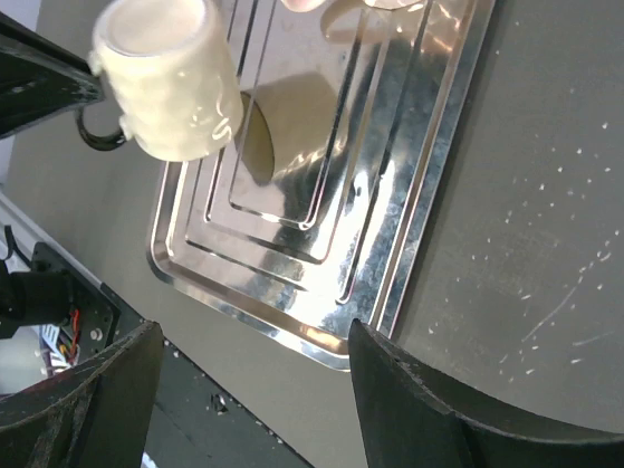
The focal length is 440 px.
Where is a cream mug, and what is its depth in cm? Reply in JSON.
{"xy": [169, 78], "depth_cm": 26.4}
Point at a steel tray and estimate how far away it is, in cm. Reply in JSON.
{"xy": [401, 223], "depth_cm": 28.3}
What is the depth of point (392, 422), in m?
0.101
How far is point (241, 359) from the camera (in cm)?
37.1
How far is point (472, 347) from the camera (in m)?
0.259
